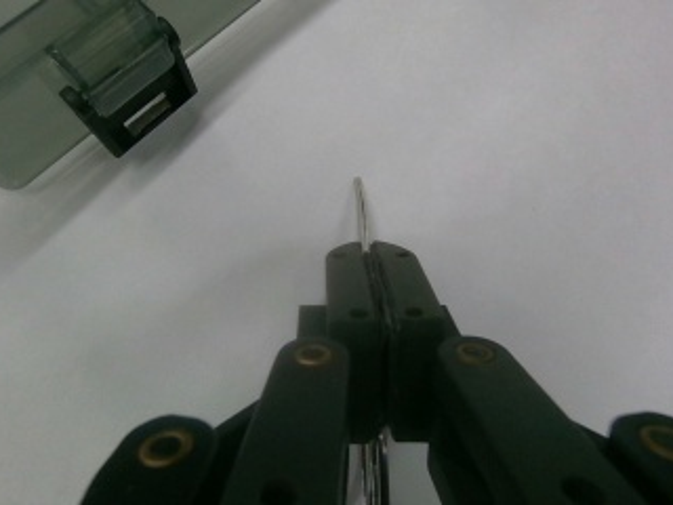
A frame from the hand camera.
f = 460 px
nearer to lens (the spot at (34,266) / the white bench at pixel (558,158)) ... the spot at (34,266)
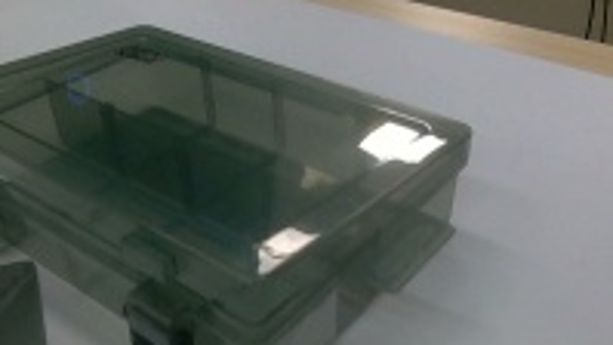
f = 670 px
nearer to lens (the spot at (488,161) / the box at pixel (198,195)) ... the box at pixel (198,195)
